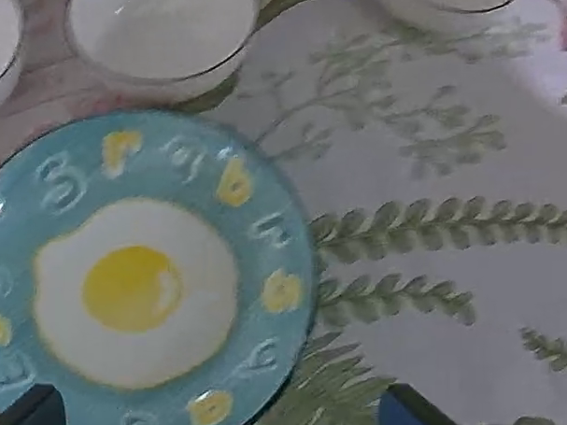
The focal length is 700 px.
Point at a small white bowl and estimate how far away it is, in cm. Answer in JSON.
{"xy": [162, 22], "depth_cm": 43.4}
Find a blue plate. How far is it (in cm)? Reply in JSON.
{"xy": [136, 262], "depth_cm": 37.4}
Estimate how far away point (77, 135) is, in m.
0.383
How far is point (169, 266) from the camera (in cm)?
37.4
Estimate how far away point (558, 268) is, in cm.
39.8
